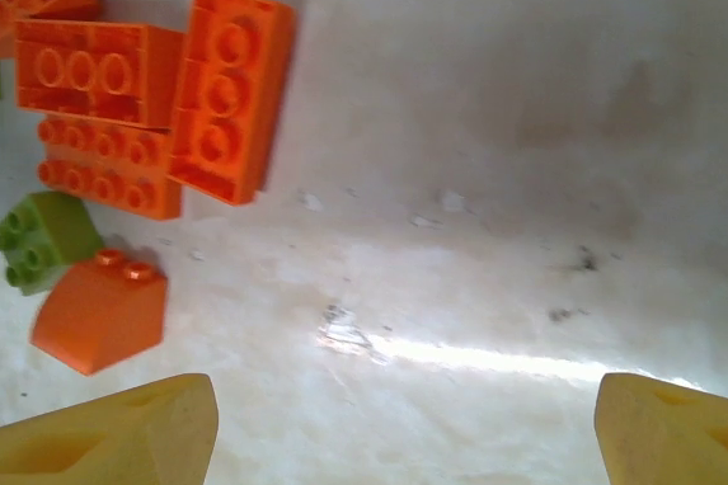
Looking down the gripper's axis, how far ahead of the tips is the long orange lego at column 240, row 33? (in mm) roughly 95 mm
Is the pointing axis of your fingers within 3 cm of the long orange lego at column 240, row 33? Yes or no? no
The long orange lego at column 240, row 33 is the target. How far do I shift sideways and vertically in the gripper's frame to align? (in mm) left by 51 mm / up by 54 mm
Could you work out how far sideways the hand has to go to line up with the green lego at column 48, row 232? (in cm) left by 14 cm
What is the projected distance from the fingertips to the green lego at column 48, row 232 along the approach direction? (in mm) roughly 99 mm
